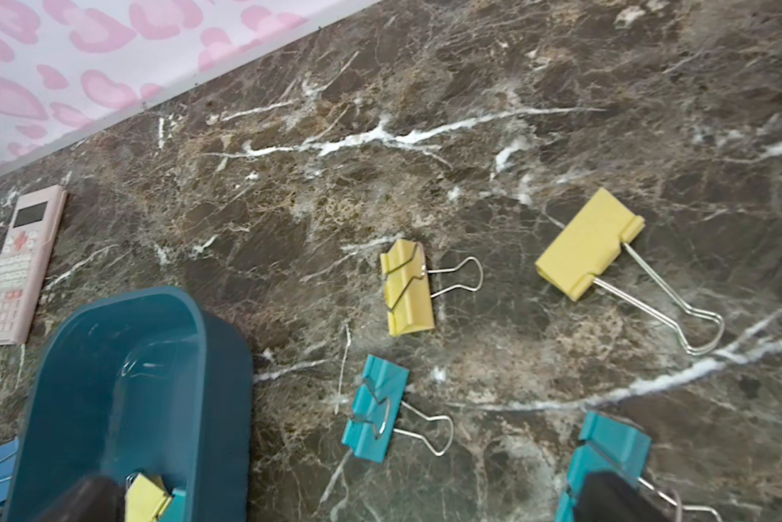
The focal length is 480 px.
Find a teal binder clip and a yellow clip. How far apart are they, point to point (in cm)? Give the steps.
Teal binder clip: pixel (378, 402), depth: about 26.7 cm
Yellow clip: pixel (605, 225), depth: about 24.6 cm
Difference across the image: about 14.8 cm
Depth difference = 26.7 - 24.6 = 2.1 cm
Straight-line distance = sqrt(difference across the image^2 + depth difference^2) = sqrt(14.8^2 + 2.1^2) = 14.9 cm
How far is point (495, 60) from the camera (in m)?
0.33
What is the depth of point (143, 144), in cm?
50.4
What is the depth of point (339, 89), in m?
0.39
